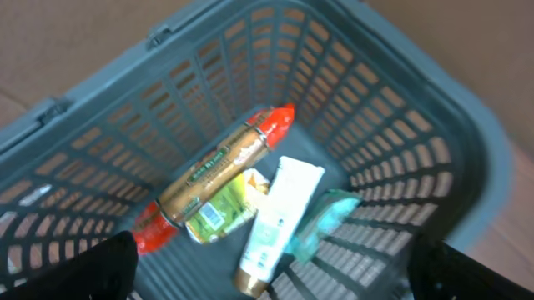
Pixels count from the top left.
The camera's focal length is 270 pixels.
**Question:** Tell me if the teal packet is on the right or left side of the gripper as shown in the photo.
**Answer:** right

**Question:** Would the gripper be moving away from the white tube if it traveled left?
**Answer:** Yes.

**Question:** For the green pouch, the stationary target, which direction must the teal packet be moved horizontally in the image?
**Answer:** left

